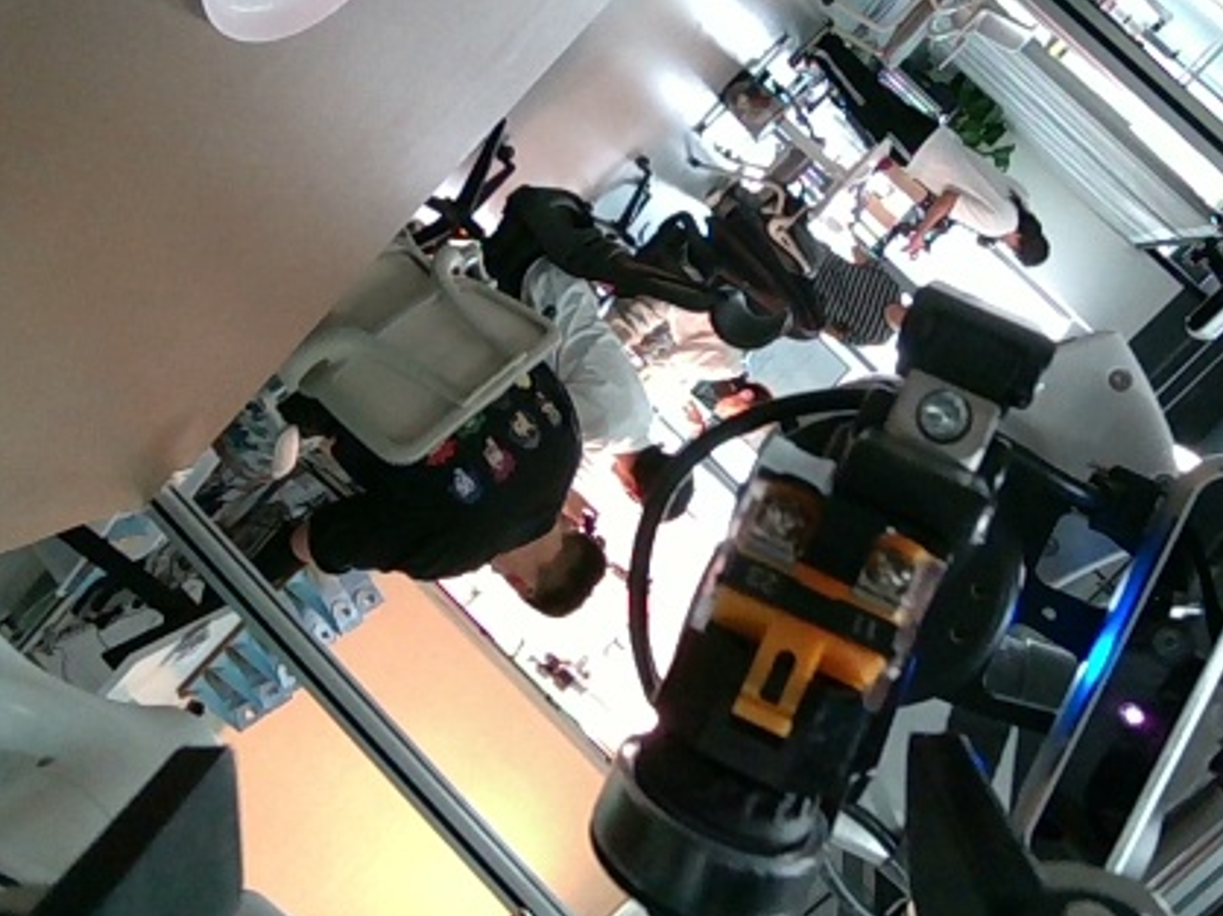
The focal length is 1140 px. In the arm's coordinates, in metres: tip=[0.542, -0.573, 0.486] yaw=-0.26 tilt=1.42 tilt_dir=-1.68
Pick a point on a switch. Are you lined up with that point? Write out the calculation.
Switch: at (835, 651)
Spot straight below the gripper: above the image
Error right in the image ≈ 0.037 m
Error up in the image ≈ -0.070 m
Image right, in the arm's axes = (cos(yaw), sin(yaw)) = (cos(-0.26), sin(-0.26)) = (0.966, -0.257)
Image up, in the arm's axes = (-sin(yaw), cos(yaw)) = (0.257, 0.966)
Move = error right × image right + error up × image up = 0.037 × (0.966, -0.257) + (-0.070) × (0.257, 0.966) = (0.018, -0.077) m
New position = tip + move = (0.542, -0.573) + (0.018, -0.077) = (0.560, -0.650) m
Length of the move = √(0.018² + (-0.077)²) = 0.079 m
Lined up (within 0.02 m)? 0.079 ≥ 0.02, so no
